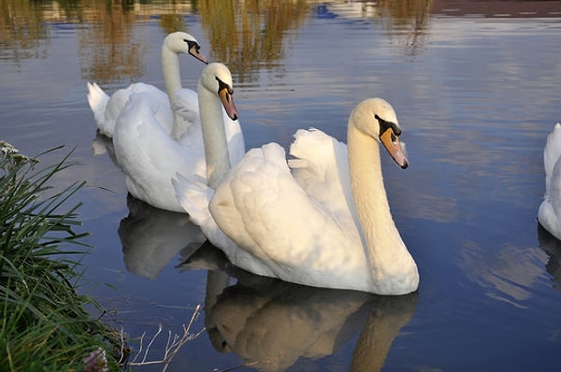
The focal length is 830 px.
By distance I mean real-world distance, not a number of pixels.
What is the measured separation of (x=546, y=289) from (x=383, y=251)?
1.25 m

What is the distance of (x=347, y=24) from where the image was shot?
83.5 feet

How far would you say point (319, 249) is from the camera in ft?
19.8

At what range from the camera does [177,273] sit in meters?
6.77

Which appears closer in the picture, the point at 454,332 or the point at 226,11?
the point at 454,332

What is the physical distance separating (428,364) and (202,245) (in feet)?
9.68

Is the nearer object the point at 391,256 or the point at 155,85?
the point at 391,256

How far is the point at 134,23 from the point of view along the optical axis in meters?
27.2

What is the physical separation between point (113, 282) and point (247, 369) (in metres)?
1.81

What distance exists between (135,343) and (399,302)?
1936 mm

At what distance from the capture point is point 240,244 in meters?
6.43

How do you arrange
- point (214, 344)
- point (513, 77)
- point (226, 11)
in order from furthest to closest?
point (226, 11), point (513, 77), point (214, 344)

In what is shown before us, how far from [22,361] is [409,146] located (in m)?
7.14

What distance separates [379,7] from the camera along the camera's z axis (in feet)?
110

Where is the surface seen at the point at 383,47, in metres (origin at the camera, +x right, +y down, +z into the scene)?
(2.45, -3.29, 19.58)

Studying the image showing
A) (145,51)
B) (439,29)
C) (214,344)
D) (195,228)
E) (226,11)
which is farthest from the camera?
(226,11)

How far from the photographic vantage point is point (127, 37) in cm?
2275

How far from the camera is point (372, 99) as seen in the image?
586 cm

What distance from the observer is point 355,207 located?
641 cm

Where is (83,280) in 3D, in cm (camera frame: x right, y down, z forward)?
(-152, 73, 637)

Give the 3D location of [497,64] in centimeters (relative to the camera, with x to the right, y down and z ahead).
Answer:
(427, -240, 1622)

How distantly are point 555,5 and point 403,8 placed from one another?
6.21m
